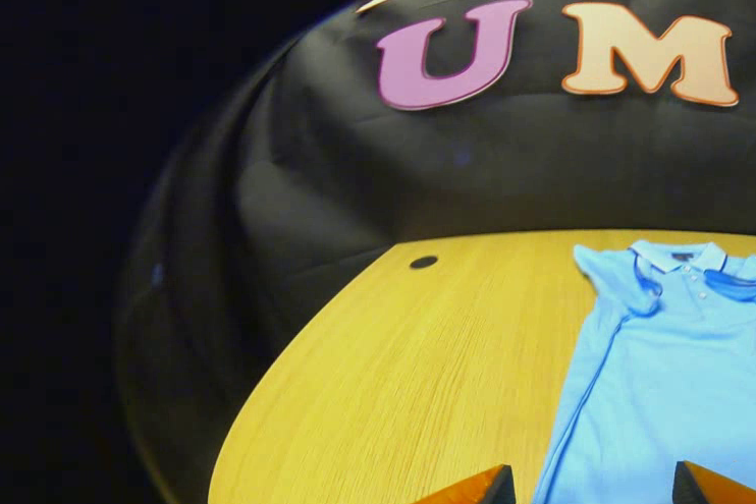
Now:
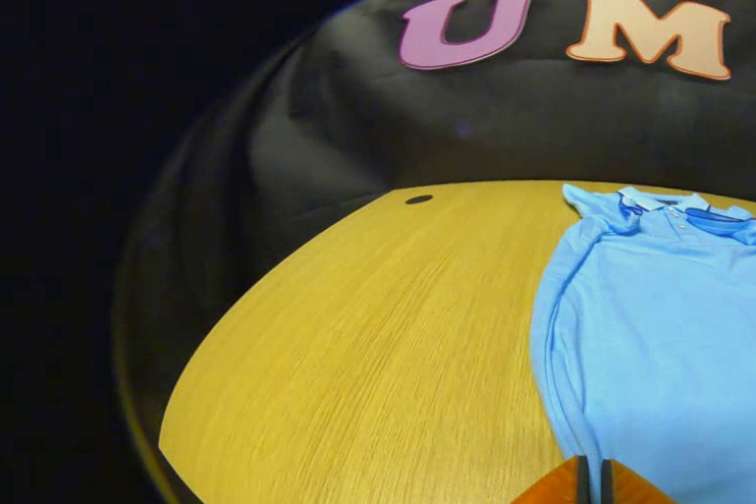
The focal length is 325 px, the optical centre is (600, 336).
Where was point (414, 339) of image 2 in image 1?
[449, 467]
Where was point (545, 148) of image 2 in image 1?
[549, 195]
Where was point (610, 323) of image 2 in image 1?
[640, 444]
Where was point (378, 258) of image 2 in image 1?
[389, 350]
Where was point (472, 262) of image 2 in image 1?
[490, 362]
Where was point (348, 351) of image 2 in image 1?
[386, 477]
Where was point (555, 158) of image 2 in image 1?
[561, 206]
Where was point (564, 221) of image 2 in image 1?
[579, 295]
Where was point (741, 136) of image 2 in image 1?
[752, 169]
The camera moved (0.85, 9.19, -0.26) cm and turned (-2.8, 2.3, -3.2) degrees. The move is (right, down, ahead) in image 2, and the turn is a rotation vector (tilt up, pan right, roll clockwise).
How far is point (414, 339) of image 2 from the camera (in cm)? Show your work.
Match in image 1: (449, 467)
Lens distortion: too large to triangulate
Estimated depth: about 20.8 cm
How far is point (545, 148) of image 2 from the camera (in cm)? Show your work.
Match in image 1: (549, 195)
Lens distortion: too large to triangulate
Estimated depth: about 53.9 cm
